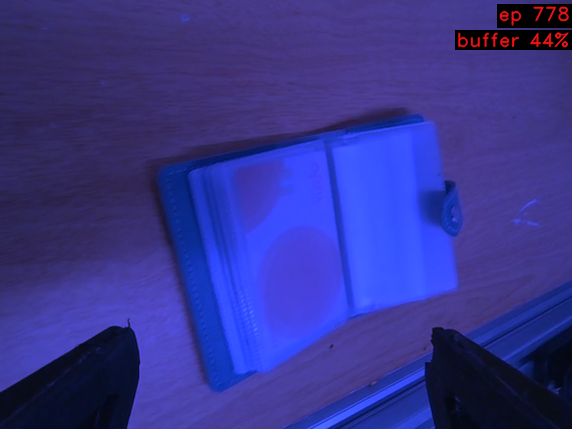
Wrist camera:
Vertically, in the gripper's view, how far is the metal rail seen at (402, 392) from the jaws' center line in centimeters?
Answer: Just 15.9 cm down.
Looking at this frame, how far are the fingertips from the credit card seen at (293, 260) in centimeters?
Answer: Around 8.7 cm, I'd say.
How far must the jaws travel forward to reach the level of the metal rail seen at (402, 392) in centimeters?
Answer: Around 11.8 cm forward.
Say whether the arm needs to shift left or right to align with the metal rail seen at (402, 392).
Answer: Confirmed: right.
